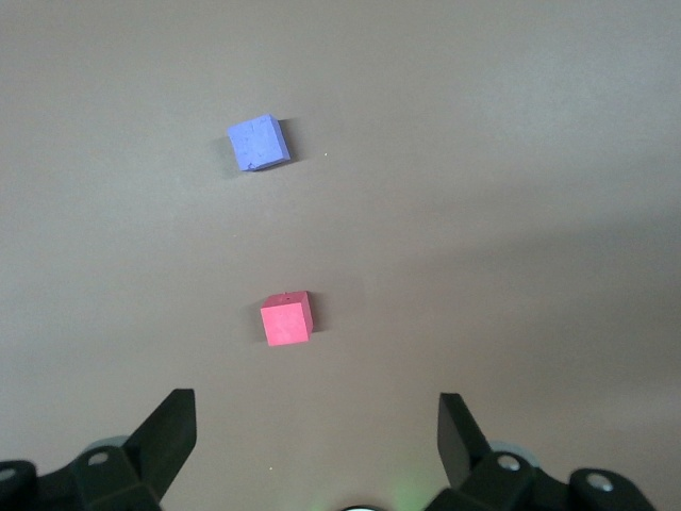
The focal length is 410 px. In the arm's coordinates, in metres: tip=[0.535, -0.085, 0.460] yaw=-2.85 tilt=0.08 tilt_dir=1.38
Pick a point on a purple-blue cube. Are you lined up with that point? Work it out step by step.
Purple-blue cube: at (259, 143)
Where the gripper would land: (349, 251)
Offset right in the picture ~ -0.112 m
Offset up in the picture ~ 0.155 m
Picture right, in the arm's axes = (cos(yaw), sin(yaw)) = (cos(-2.85), sin(-2.85)) = (-0.958, -0.287)
Picture up, in the arm's axes = (-sin(yaw), cos(yaw)) = (0.287, -0.958)
Move = offset right * picture right + offset up * picture up = -0.112 * (-0.958, -0.287) + 0.155 * (0.287, -0.958) = (0.152, -0.116) m
New position = tip + move = (0.535, -0.085) + (0.152, -0.116) = (0.687, -0.201) m
Length of the move = sqrt(0.152**2 + (-0.116)**2) = 0.191 m
Lined up (within 0.02 m)? 0.191 >= 0.02, so no
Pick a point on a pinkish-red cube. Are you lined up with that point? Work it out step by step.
Pinkish-red cube: at (287, 316)
Where the gripper would land: (349, 251)
Offset right in the picture ~ -0.087 m
Offset up in the picture ~ -0.085 m
Picture right, in the arm's axes = (cos(yaw), sin(yaw)) = (cos(-2.85), sin(-2.85)) = (-0.958, -0.287)
Picture up, in the arm's axes = (-sin(yaw), cos(yaw)) = (0.287, -0.958)
Move = offset right * picture right + offset up * picture up = -0.087 * (-0.958, -0.287) + (-0.085) * (0.287, -0.958) = (0.059, 0.106) m
New position = tip + move = (0.535, -0.085) + (0.059, 0.106) = (0.594, 0.021) m
Length of the move = sqrt(0.059**2 + 0.106**2) = 0.121 m
Lined up (within 0.02 m)? 0.121 >= 0.02, so no
